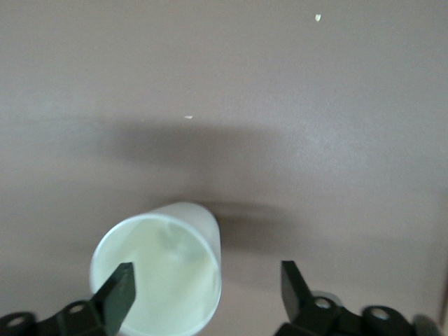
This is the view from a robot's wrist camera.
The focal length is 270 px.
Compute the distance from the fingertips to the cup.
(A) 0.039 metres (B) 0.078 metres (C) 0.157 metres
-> B
